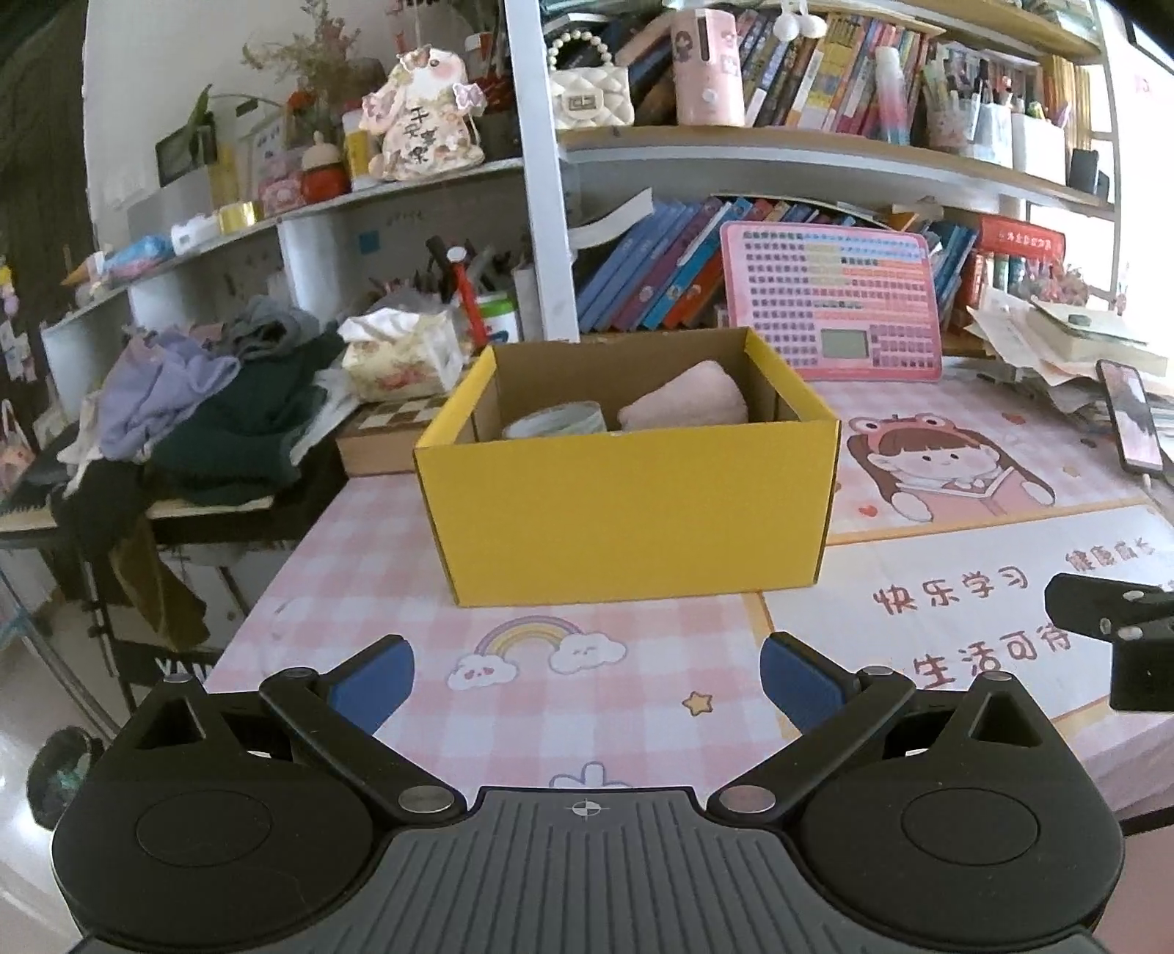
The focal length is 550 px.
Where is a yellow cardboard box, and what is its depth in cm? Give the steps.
Position in the image: (632, 507)
Opposite edges: (418, 479), (837, 454)
Span in pixels = sqrt((837 - 418)^2 + (479 - 454)^2) = 420 px
True span ≈ 23.9 cm
Depth = focal length * true span / span in pixels = 550 * 23.9 / 420 = 31.3 cm
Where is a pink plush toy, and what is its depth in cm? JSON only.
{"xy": [685, 402], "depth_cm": 42.7}
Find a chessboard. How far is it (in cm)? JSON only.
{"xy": [400, 423], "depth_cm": 52.4}
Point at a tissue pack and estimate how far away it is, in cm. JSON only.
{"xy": [400, 352], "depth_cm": 54.3}
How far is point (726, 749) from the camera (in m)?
0.25
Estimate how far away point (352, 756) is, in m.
0.07
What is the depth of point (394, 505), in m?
0.48
